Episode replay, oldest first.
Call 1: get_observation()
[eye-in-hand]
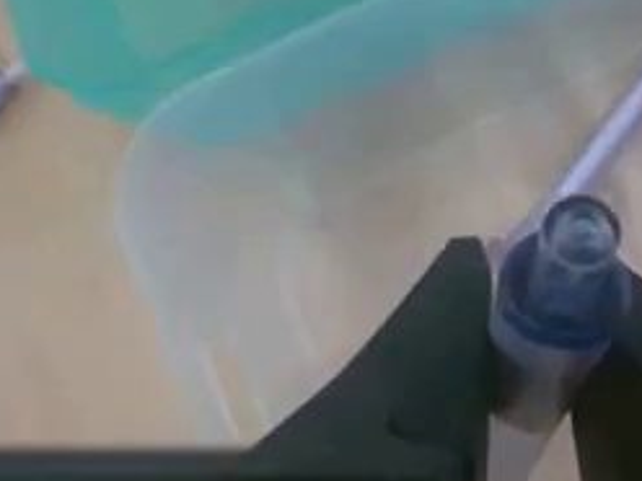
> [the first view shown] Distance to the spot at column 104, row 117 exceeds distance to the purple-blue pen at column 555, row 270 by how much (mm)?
196
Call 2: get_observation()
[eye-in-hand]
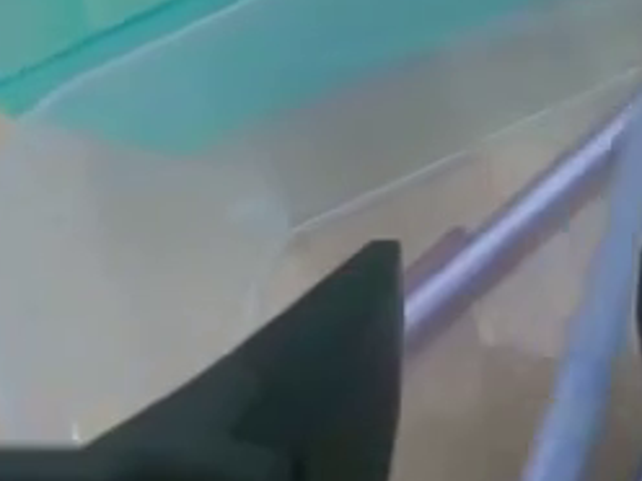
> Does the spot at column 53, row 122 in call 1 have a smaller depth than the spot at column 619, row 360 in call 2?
no
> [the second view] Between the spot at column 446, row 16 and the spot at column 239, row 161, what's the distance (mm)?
64
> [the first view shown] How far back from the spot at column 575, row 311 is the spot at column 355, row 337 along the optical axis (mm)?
165
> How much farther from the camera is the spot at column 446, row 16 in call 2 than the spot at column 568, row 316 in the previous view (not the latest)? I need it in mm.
113
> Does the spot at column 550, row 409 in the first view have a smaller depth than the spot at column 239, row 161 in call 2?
yes
